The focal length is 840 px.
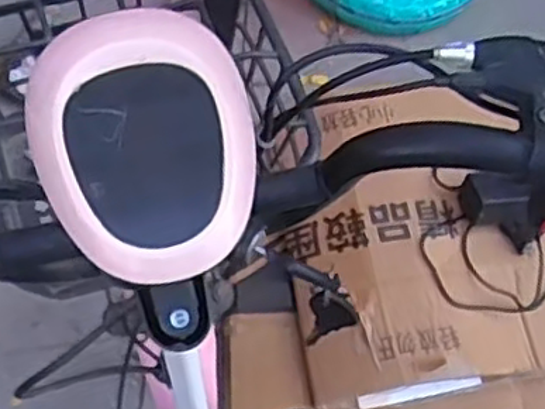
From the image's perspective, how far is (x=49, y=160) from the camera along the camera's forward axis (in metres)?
0.388

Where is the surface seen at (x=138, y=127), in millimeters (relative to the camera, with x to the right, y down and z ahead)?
(-62, -35, 391)

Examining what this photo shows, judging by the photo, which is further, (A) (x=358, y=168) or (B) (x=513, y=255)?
(B) (x=513, y=255)

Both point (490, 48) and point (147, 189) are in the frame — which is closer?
point (147, 189)

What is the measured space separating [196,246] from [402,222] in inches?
40.31

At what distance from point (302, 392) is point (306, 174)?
0.903 metres

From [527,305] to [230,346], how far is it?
0.479 meters

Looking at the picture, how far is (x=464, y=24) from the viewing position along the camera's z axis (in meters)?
1.945

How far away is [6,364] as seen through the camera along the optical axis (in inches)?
53.39

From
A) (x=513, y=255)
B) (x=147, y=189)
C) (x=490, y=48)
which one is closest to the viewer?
(x=147, y=189)

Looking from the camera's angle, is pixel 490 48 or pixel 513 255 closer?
pixel 490 48

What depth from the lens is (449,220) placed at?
1.378 meters

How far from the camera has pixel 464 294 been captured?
1325mm

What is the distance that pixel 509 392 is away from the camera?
4.412 ft

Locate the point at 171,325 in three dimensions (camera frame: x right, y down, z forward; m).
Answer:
(-0.064, 0.076, 0.521)

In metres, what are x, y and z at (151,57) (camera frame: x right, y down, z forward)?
(-0.058, -0.069, 0.402)

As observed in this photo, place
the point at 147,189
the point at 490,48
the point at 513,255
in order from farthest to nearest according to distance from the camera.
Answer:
the point at 513,255, the point at 490,48, the point at 147,189

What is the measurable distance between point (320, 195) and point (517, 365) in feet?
3.164

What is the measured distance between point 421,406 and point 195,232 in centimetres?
103.6

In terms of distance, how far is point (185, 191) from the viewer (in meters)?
0.381

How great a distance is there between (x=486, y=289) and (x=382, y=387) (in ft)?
0.767

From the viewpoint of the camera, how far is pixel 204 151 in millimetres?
389

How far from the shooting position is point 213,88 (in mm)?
400
